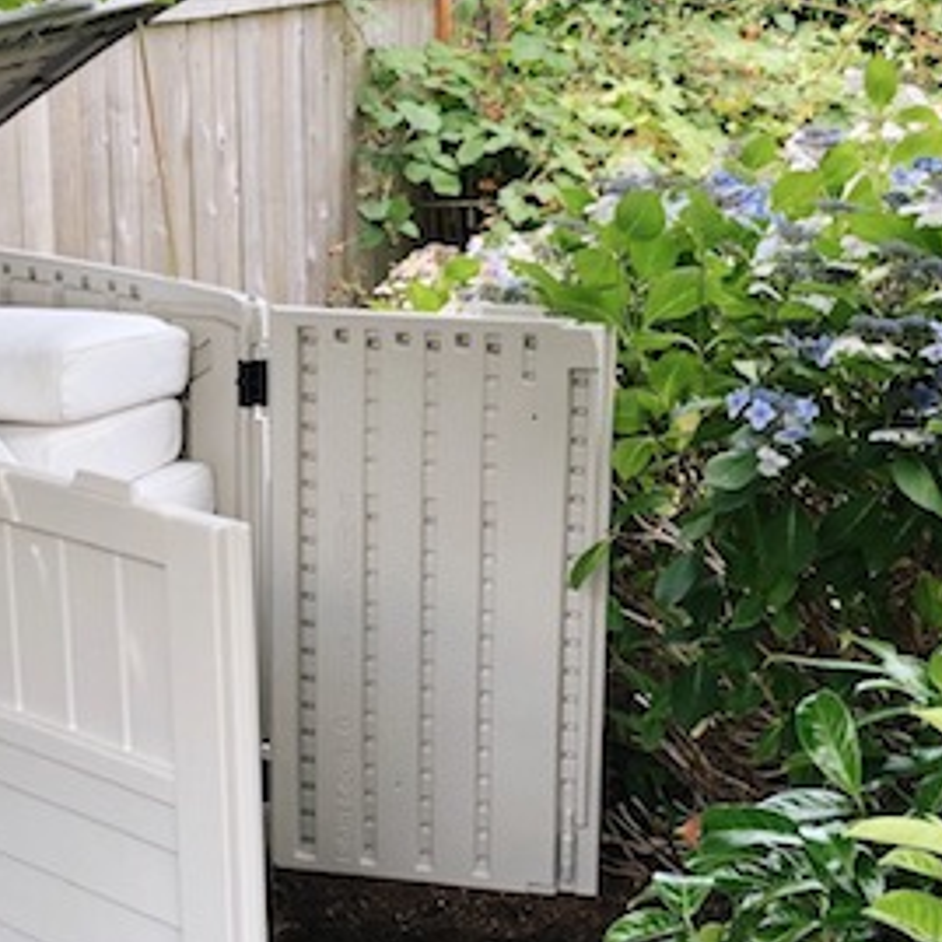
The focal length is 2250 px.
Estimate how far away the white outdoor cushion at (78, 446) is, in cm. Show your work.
Endpoints: (10, 456), (184, 427)
Actual size ~ 28.7 cm
Size in pixels = sqrt((184 - 10)**2 + (456 - 427)**2) = 176 px
Distance = focal length * actual size / size in pixels = 2250 * 28.7 / 176 = 366.9 cm
